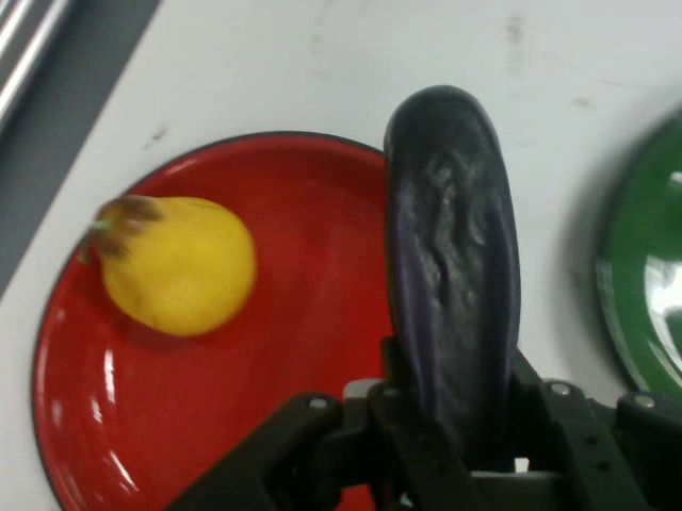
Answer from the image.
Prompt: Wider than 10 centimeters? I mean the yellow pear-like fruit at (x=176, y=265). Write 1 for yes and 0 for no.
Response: 0

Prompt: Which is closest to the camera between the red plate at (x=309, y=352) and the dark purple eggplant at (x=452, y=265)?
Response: dark purple eggplant

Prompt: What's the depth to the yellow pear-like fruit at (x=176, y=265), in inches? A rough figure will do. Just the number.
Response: 12

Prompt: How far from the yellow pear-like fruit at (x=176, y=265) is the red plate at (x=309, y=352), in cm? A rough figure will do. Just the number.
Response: 9

